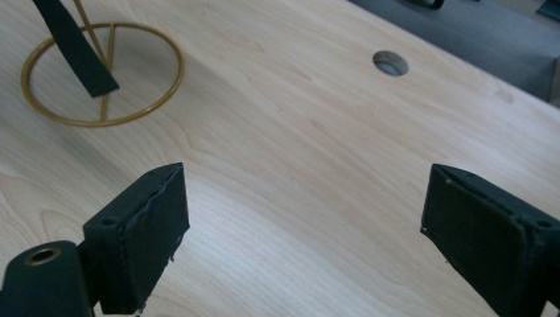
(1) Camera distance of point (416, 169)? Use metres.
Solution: 0.297 metres.
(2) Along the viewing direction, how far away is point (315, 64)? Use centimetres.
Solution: 35.9 centimetres.
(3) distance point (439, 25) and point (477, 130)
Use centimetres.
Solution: 152.8 centimetres.
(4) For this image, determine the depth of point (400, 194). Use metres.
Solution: 0.279 metres.
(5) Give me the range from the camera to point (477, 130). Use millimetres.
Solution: 339 millimetres.
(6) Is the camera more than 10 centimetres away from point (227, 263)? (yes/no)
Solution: Yes.
